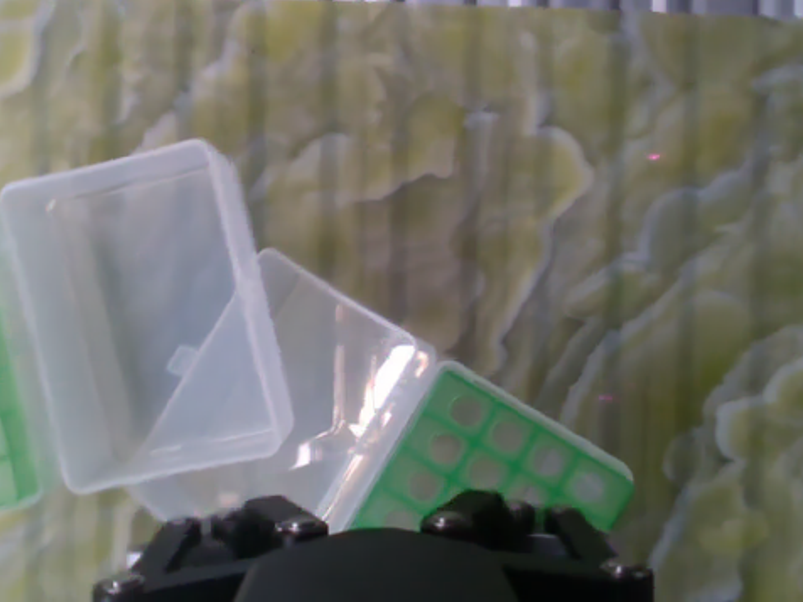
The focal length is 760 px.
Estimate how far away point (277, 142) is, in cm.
42.3
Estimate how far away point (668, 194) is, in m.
0.42
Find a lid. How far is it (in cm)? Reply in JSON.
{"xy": [125, 228], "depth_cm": 42.4}
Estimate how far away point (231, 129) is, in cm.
42.3
